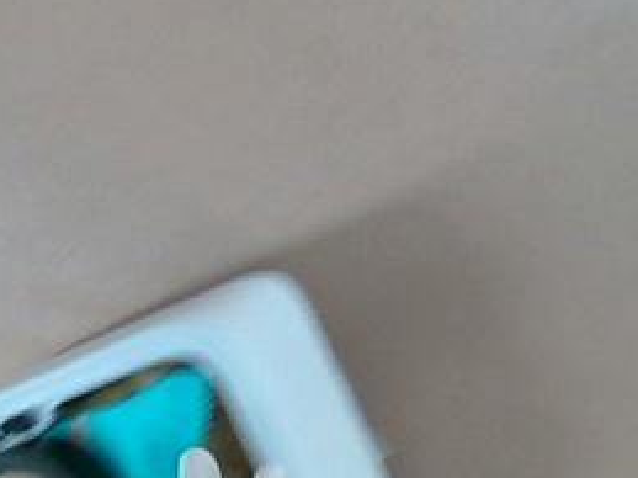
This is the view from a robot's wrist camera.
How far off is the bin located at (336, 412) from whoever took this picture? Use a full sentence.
The bin located at (336, 412) is at a depth of 34.0 cm.
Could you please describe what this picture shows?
It shows the corner of a white-rimmed container with a turquoise item and some dark objects inside, set against a plain beige-brown surface.
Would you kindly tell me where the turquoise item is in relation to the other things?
The turquoise item is inside the white-rimmed container.
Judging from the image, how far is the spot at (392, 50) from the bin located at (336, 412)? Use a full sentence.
The actual distance between the spot at (392, 50) and the bin located at (336, 412) is close to 13.3 cm.
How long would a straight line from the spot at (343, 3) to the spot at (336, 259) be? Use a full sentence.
Measured in 3D, the distance from the spot at (343, 3) to the spot at (336, 259) is 9.6 cm.
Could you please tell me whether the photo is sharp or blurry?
The photo is rather blurry.
